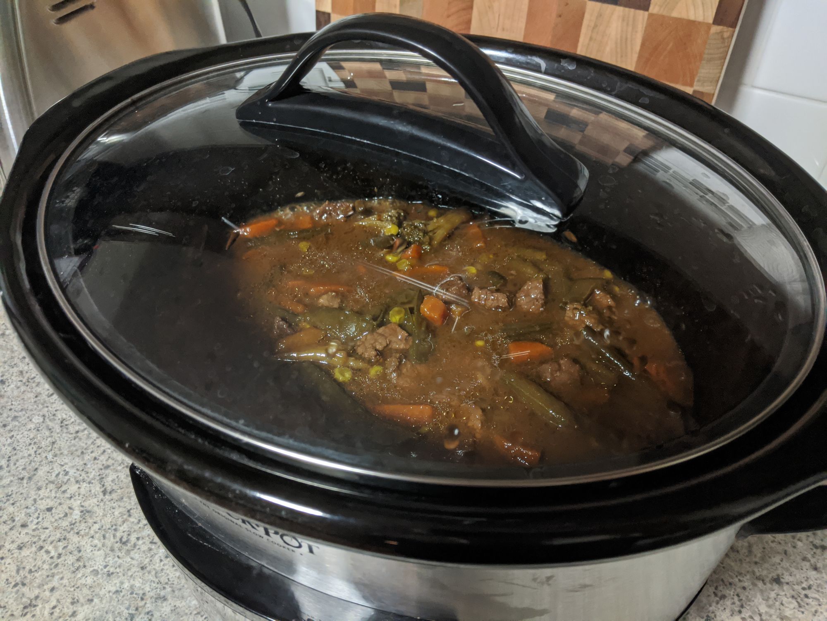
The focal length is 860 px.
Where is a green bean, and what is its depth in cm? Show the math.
Location: (325, 357)
Edges: (278, 353), (369, 365)
Size in the image = √((369 - 278)² + (365 - 353)²) = 92 px
Real size ≈ 4.0 cm
Distance = focal length · real size / size in the image = 860 · 4.0 / 92 = 37.4 cm
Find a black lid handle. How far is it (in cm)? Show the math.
Location: (470, 78)
Edges: (326, 25), (587, 172)
Size in the image = √((587 - 326)² + (172 - 25)²) = 300 px
Real size ≈ 14.0 cm
Distance = focal length · real size / size in the image = 860 · 14.0 / 300 = 40.1 cm
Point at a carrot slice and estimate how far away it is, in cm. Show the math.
Location: (318, 287)
Edges: (287, 285), (352, 290)
Size in the image = √((352 - 287)² + (290 - 285)²) = 65 px
Real size ≈ 3.1 cm
Distance = focal length · real size / size in the image = 860 · 3.1 / 65 = 41.0 cm
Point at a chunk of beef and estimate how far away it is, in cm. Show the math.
Location: (383, 342)
Edges: (355, 350), (409, 335)
Size in the image = √((409 - 355)² + (350 - 335)²) = 56 px
Real size ≈ 2.5 cm
Distance = focal length · real size / size in the image = 860 · 2.5 / 56 = 38.4 cm
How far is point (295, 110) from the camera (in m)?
0.471
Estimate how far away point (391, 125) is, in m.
0.453
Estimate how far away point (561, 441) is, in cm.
34.5
